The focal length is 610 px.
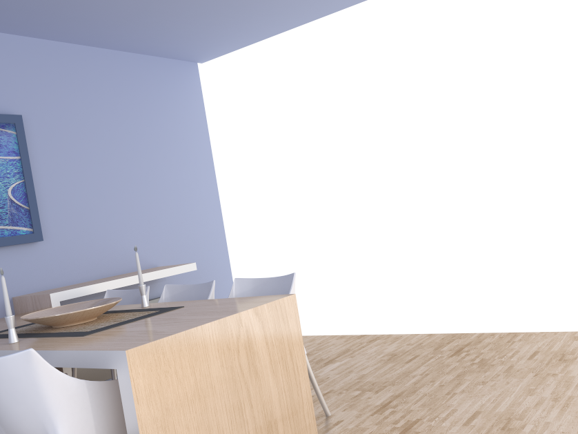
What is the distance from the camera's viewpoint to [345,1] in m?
4.87

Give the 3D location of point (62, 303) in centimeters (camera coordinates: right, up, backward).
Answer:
(-166, -64, -455)

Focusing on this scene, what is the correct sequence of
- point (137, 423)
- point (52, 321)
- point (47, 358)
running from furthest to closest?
point (52, 321) > point (47, 358) > point (137, 423)

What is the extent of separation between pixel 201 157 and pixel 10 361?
13.0 feet

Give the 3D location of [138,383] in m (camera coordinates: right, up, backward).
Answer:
(-0.53, -0.59, -2.17)

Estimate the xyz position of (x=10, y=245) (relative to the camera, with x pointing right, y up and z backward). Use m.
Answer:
(-1.89, -0.19, -4.23)

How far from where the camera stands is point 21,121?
441cm

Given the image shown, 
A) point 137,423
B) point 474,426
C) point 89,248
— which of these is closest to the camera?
point 137,423

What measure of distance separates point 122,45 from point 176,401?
366cm

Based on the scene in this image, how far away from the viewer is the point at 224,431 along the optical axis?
246cm

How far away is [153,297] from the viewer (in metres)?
5.21

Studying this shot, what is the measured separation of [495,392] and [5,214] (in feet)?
10.9

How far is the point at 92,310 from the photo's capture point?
3.02 meters

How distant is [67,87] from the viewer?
4.83m

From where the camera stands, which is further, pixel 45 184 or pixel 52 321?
pixel 45 184

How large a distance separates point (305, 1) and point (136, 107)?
67.6 inches

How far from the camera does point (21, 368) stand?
6.79 ft

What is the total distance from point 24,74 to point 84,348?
2.94m

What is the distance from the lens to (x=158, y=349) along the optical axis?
225 centimetres

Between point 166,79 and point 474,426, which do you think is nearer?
point 474,426

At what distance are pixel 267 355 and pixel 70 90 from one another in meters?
3.10

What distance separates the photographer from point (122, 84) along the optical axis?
525 cm
